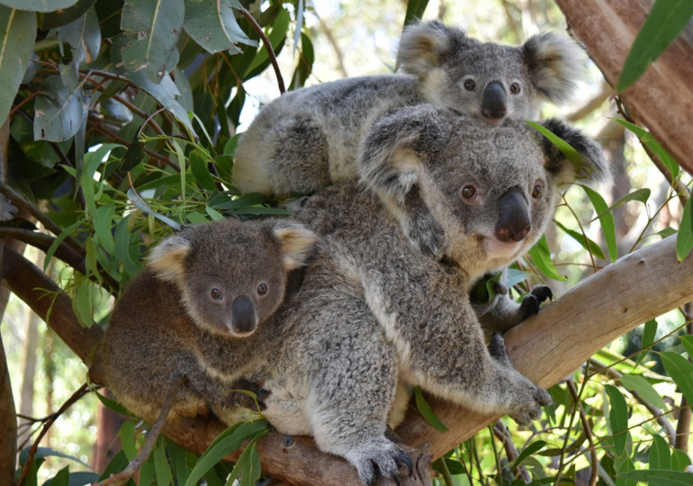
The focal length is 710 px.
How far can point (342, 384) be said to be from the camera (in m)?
2.47

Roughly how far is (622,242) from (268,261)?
21.3 ft

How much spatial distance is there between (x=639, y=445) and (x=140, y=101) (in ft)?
9.32

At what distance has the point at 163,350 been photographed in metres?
2.52

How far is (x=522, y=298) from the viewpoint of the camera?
3053 millimetres

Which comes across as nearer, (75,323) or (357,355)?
(357,355)

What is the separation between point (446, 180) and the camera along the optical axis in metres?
2.53

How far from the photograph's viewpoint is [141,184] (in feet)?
12.0

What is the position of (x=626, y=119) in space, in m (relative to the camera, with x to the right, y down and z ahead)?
(1.24, -0.55, 3.13)

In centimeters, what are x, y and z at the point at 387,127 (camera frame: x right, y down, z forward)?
(15, -41, 254)

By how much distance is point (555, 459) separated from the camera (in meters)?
4.43

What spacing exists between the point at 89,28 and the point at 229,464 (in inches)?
71.1

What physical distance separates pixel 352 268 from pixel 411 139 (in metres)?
0.52

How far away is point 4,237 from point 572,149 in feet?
7.48

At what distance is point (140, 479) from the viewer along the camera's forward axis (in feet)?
9.04

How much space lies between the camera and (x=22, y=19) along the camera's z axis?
205cm

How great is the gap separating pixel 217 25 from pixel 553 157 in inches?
52.4

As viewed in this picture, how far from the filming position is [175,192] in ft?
10.3

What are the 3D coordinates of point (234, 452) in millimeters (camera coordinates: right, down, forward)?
(-416, 777, 2629)

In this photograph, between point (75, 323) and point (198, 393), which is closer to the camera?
point (198, 393)
